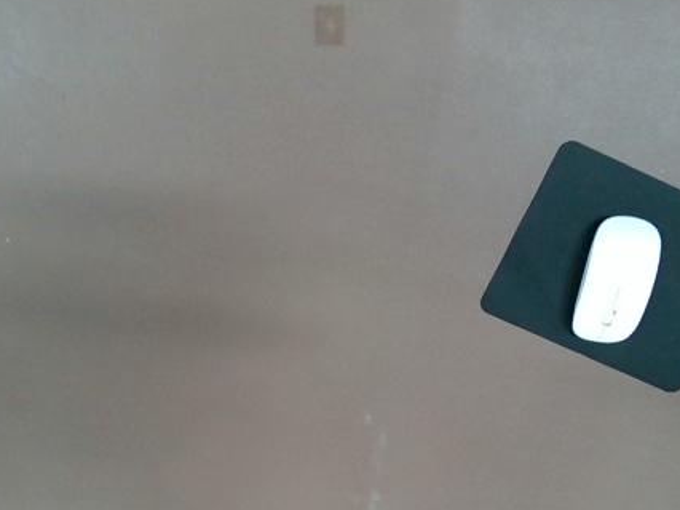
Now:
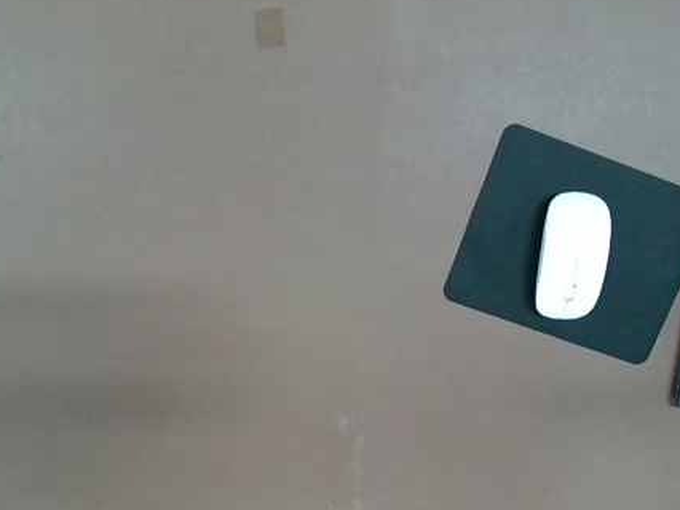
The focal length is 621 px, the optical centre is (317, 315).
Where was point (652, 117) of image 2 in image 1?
out of view
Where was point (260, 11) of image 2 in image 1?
[321, 8]
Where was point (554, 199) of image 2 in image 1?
[604, 221]
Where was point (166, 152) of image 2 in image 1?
[217, 144]
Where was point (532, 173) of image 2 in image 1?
[584, 193]
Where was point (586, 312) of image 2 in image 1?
[623, 337]
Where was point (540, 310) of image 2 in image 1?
[576, 332]
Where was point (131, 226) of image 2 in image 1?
[178, 214]
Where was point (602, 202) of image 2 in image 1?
[654, 228]
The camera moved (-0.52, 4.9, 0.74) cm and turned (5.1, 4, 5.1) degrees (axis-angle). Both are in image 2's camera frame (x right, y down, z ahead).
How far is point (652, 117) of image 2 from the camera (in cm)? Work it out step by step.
Match in image 1: out of view, so can't triangulate
Estimated depth ≈ 53.3 cm
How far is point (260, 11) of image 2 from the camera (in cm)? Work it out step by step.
Match in image 1: (321, 8)
Lens distortion: small
With the camera's turn undone = (321, 8) rotated by (-5.1, -4, -5.1) degrees = (254, 76)
Parallax in y = 76 - 11 = 65 px
Pixels from centre = 76 - 315 = -239 px
Depth = (focal length * move down - pixels from centre * move ahead) / parallax = (621 * 4.9 - (-239) * 0.74) / 65 = (3042.9 - (-176.86)) / 65 = 3219.76 / 65 = 49.5 cm
